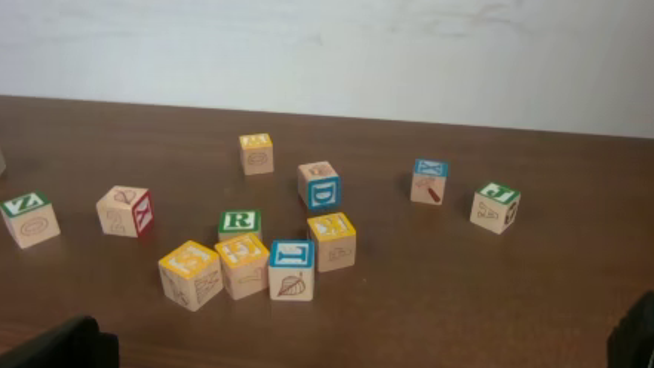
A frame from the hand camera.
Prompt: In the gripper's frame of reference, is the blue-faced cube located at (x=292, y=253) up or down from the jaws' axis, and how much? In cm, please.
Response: 12.4 down

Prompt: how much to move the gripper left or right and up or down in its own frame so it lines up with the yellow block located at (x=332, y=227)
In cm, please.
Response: 0.7 left / 12.3 down

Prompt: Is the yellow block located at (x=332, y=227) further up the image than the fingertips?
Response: yes

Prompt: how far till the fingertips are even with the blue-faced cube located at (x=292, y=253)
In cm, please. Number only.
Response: 21.3

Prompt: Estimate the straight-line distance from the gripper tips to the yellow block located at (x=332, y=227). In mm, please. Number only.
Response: 275

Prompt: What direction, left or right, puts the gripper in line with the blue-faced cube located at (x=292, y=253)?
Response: left

